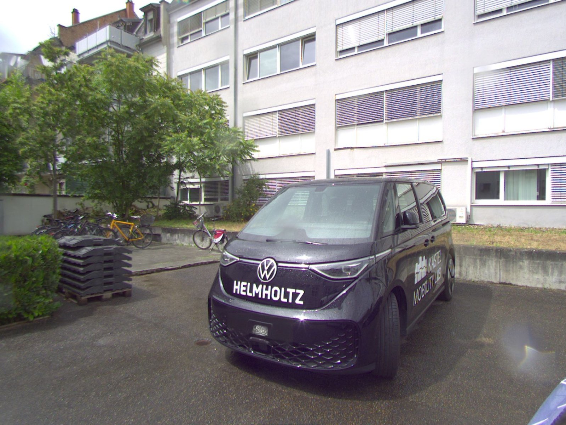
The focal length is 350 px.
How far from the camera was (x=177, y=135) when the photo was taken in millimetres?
12569

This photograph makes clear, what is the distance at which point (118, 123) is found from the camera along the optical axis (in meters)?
13.7

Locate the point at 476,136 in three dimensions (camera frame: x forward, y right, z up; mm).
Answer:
(11657, 6513, 2467)

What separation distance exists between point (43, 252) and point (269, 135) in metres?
13.0

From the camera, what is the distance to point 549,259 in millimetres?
6250

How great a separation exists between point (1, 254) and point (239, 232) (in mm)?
2907

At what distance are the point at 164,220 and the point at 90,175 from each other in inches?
136

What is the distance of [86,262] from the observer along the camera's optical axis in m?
5.45

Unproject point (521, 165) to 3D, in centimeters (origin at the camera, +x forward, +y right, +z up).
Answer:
(1098, 758, 142)

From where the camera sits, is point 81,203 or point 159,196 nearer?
point 81,203

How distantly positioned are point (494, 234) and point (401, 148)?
207 inches

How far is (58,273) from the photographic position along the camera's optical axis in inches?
239

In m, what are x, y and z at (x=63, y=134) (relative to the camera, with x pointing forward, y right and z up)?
(12.87, -7.94, 2.71)

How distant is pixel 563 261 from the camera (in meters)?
6.11

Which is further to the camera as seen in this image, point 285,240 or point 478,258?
point 478,258

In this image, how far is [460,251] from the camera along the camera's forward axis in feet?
23.2

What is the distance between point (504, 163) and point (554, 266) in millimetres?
6137

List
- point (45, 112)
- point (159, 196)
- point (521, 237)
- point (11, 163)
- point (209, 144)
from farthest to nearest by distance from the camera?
point (159, 196) > point (11, 163) > point (209, 144) > point (45, 112) > point (521, 237)

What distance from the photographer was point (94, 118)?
1263 cm

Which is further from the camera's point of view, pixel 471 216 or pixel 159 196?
pixel 159 196

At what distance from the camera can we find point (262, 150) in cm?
1729

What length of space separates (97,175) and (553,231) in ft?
50.7

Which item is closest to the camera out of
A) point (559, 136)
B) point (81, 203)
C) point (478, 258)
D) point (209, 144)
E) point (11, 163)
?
point (478, 258)
